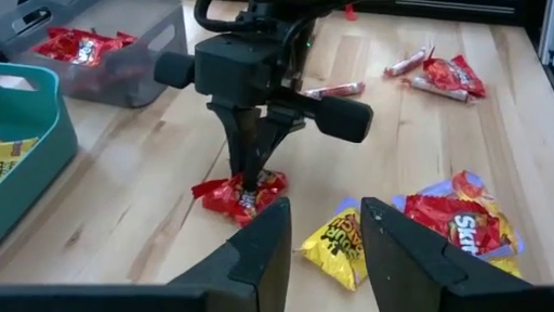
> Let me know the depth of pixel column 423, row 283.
2.5 inches
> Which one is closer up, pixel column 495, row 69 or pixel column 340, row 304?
pixel column 340, row 304
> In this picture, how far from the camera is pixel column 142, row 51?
15.0 inches
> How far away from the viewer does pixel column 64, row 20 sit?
19.5 inches
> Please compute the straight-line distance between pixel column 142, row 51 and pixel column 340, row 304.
12.5 inches
